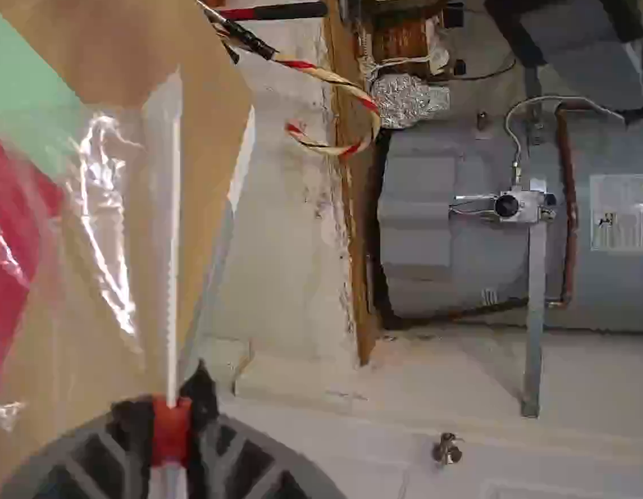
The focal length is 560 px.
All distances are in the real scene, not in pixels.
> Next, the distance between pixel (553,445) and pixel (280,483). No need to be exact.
The distance from pixel (553,445) to pixel (280,483) is 1.5 m.
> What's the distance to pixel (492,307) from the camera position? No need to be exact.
The camera is separated from pixel (492,307) by 1.6 m.
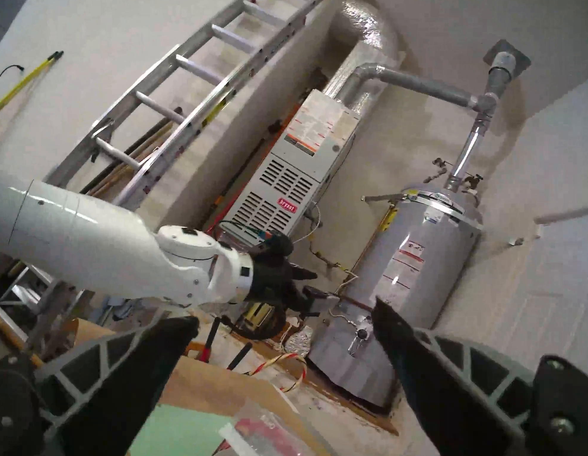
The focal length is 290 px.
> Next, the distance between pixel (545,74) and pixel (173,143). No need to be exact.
The distance from pixel (545,74) to pixel (173,143) is 2.6 m.
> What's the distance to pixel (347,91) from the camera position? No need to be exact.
The camera is separated from pixel (347,91) by 1.8 m.
